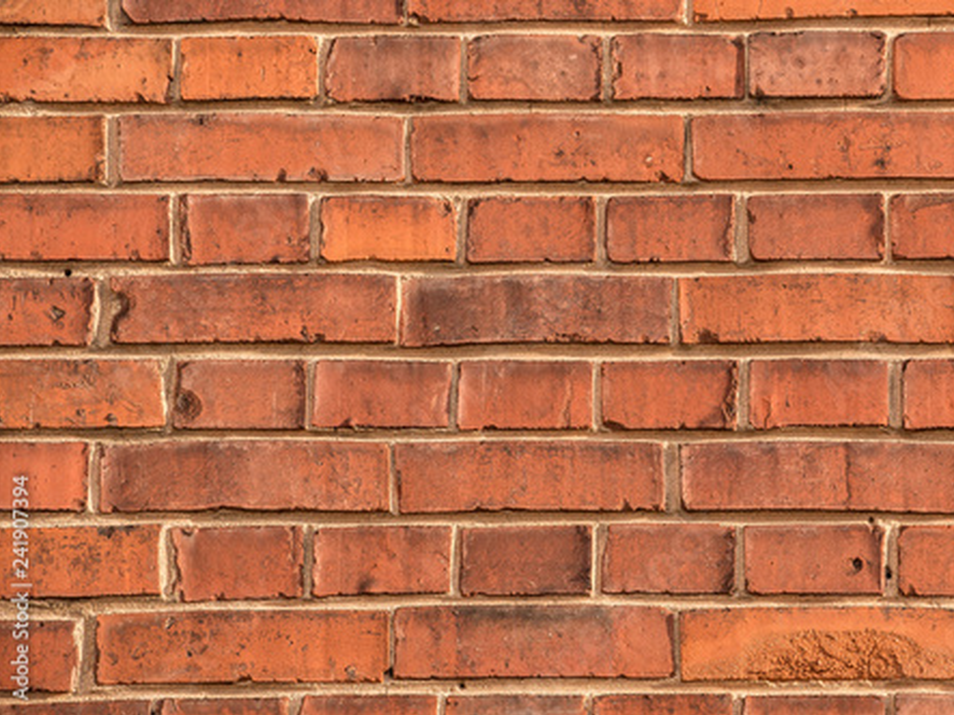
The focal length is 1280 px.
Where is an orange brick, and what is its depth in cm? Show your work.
Position in the image: (388, 229)
Edge pixels: (324, 229), (455, 229)
Span in the image = 455 - 324 = 131 px
True span ≈ 9.8 cm
Depth = focal length * true span / span in the image = 1280 * 9.8 / 131 = 95.8 cm
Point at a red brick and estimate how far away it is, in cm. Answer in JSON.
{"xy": [828, 645], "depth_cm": 93.7}
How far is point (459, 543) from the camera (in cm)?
94.5
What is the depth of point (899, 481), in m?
0.940
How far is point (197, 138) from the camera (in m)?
0.956
